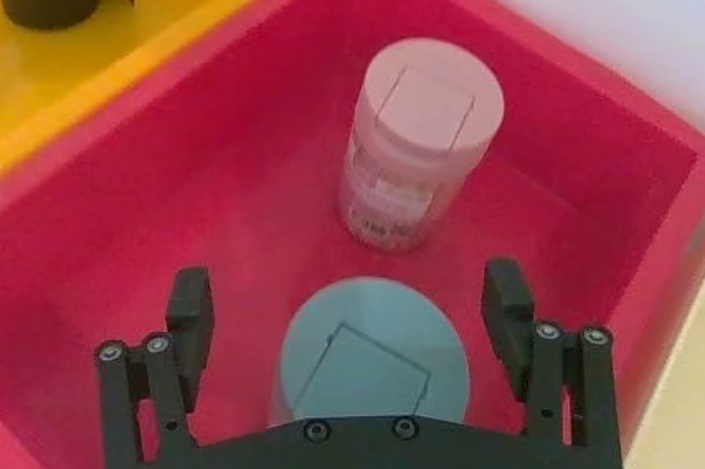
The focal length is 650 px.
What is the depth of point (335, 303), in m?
0.174
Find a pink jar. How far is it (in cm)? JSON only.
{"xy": [418, 142], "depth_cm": 21.3}
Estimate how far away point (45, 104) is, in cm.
29.8
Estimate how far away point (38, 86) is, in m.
0.303
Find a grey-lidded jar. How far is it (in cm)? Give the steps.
Position in the image: (372, 364)
Endpoints: (283, 347), (463, 351)
Apparent size = √((463 − 283)² + (351 − 347)²) = 180 px
Real size ≈ 4.8 cm
Depth = focal length × real size / apparent size = 650 × 4.8 / 180 = 17.3 cm
